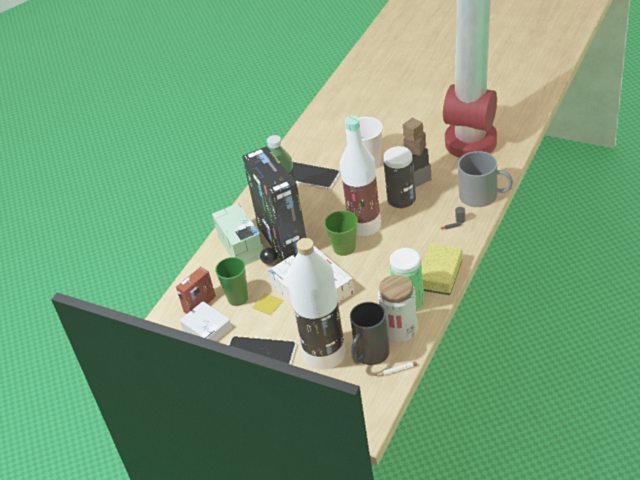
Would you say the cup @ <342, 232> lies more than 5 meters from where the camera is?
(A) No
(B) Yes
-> A
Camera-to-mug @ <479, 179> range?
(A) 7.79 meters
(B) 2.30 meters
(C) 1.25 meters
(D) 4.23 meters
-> B
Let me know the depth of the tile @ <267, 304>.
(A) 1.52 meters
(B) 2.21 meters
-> B
